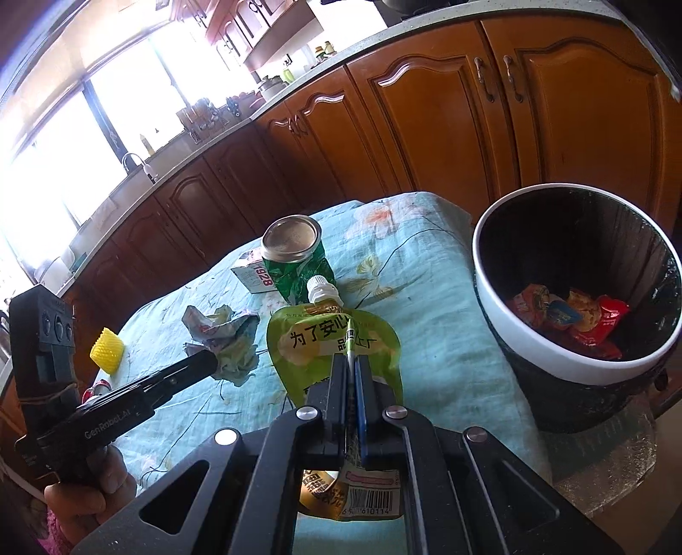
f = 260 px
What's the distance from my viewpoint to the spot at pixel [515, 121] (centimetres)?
40.0 cm
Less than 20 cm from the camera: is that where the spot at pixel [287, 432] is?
yes
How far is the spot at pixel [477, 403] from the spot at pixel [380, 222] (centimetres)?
23.4 cm
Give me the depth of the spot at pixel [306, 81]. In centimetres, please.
74.2 cm
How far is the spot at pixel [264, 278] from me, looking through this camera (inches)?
11.7 in
